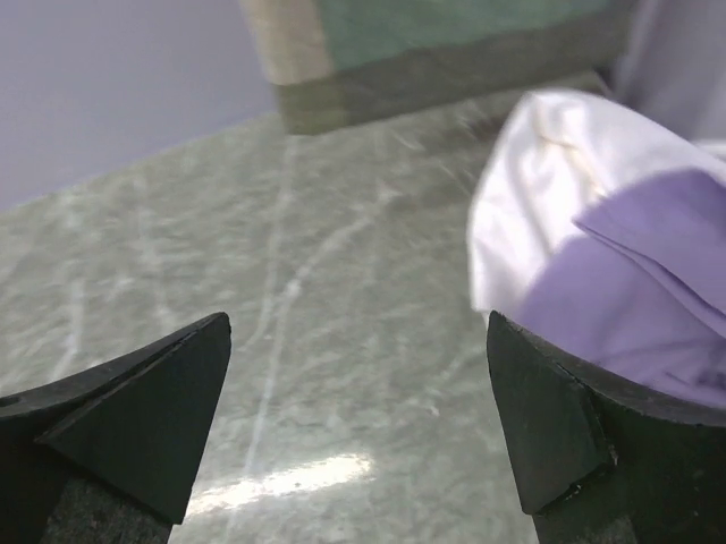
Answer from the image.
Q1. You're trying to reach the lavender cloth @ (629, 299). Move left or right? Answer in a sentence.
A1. Relative to the end effector, the lavender cloth @ (629, 299) falls on the right.

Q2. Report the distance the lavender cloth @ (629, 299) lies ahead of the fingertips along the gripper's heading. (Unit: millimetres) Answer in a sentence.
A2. Moving straight along its axis, the tool tip reaches the level of the lavender cloth @ (629, 299) after 69 millimetres.

